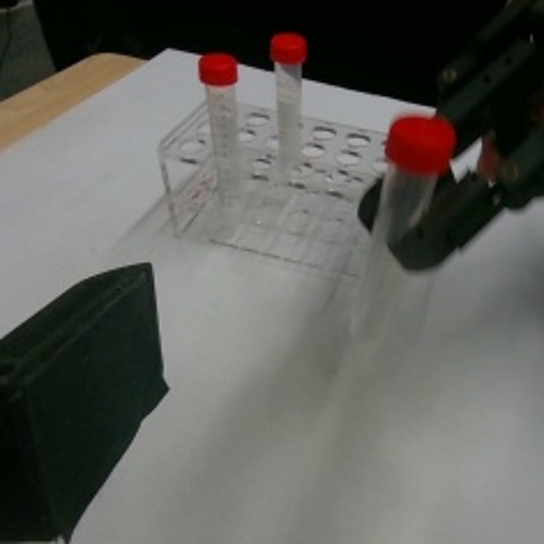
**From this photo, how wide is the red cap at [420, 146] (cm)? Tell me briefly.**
The red cap at [420, 146] measures 2.1 cm across.

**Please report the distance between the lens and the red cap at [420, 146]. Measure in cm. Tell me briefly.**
The camera sees the red cap at [420, 146] at a depth of 15.2 cm.

